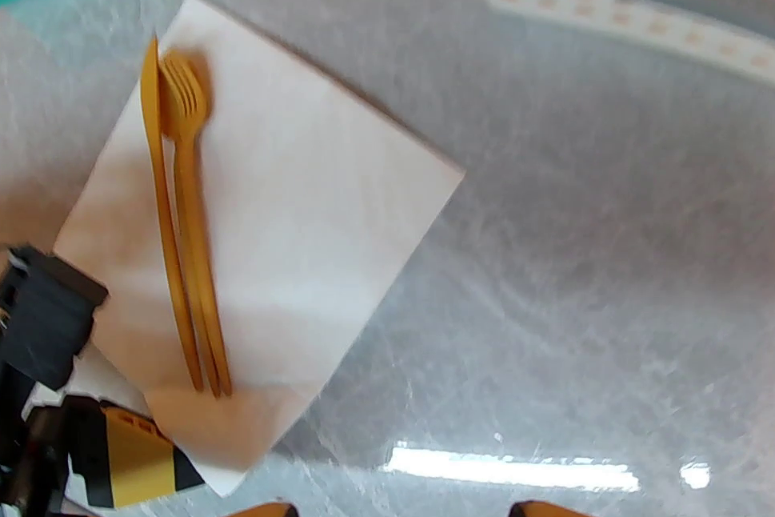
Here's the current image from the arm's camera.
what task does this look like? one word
Table-setting

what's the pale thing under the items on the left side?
a white napkin or sheet

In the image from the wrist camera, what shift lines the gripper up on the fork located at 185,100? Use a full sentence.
Centering the claw on the fork located at 185,100 means moving it 10.8 cm left and 3.3 cm up.

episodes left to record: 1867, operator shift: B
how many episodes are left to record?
There are 1867 episodes left to record.

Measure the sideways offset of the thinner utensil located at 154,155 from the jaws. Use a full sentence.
In the left-right direction, the thinner utensil located at 154,155 is displaced from the claw by 12.7 cm left.

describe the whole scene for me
Yellow-orange cutlery, including a knife and at least one fork, lies on a white napkin or sheet on a shiny grey marbled surface. Black and yellow equipment is at the lower left, and two orange tips poke in at the bottom edge. A pale strip crosses the top right corner, and bright light reflects off the surface near the bottom.

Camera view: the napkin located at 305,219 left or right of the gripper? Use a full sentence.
With respect to the fingers, the napkin located at 305,219 is located on the left.

